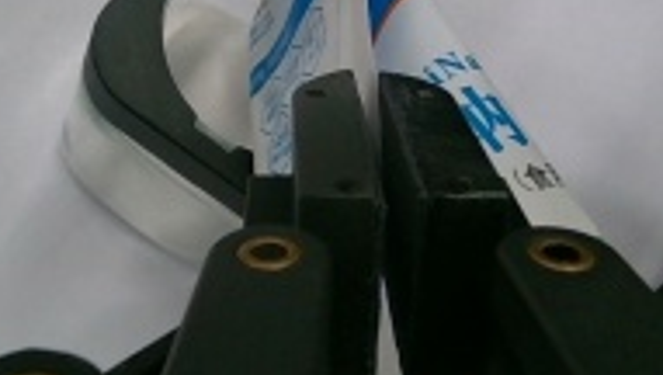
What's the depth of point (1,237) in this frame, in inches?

Approx. 8.6 in

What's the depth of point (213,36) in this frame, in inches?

Approx. 7.5 in

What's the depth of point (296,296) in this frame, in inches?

Approx. 2.7 in

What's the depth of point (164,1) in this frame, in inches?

Approx. 6.7 in

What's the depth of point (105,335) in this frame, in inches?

Approx. 8.8 in

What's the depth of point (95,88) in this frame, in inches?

Approx. 6.4 in

